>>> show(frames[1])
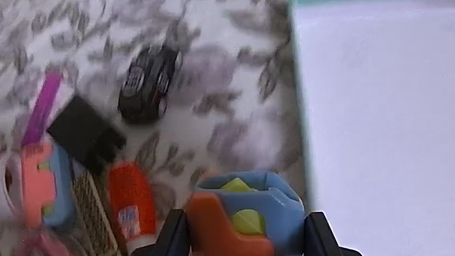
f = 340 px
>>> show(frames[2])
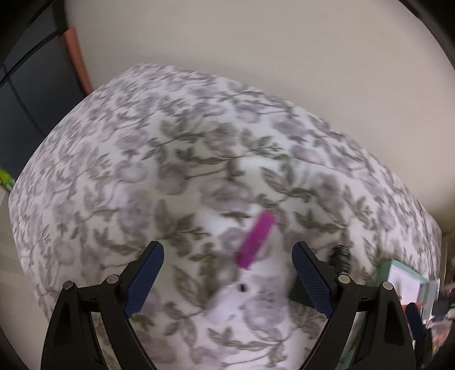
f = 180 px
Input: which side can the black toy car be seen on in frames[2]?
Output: Right
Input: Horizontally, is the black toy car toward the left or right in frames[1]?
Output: Left
